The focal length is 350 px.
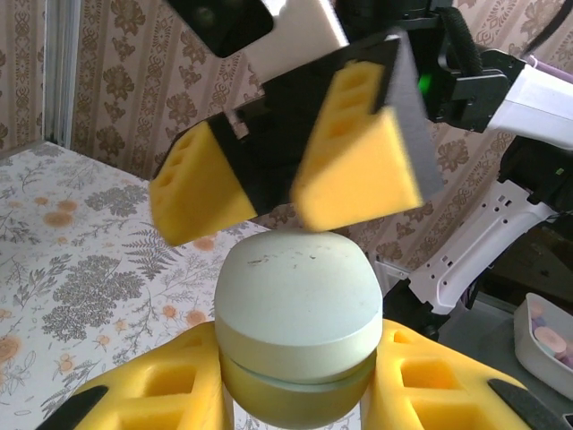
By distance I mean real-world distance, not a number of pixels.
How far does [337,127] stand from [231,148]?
86 millimetres

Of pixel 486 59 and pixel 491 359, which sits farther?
pixel 491 359

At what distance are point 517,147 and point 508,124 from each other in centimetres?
15.6

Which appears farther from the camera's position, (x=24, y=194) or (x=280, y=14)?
(x=24, y=194)

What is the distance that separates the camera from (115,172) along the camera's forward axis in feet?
2.407

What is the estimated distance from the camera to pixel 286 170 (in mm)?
192

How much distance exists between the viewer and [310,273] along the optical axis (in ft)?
0.258

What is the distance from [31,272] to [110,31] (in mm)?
492

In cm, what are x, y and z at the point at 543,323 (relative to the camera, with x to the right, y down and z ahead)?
(58.8, 25.0, 79.7)

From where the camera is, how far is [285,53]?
0.155 meters

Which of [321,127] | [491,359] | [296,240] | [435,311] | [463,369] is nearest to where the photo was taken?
[463,369]

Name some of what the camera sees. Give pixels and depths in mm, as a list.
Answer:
- mint-green charging case (297, 318): 69 mm

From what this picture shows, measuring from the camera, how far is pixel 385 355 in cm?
7.2

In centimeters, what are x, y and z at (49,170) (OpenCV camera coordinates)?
(-45.7, -8.5, 65.7)

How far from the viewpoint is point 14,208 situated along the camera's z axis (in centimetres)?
54.9

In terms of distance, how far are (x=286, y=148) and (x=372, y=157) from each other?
90 millimetres

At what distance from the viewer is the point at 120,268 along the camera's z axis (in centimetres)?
53.1

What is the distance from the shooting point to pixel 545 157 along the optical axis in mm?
401
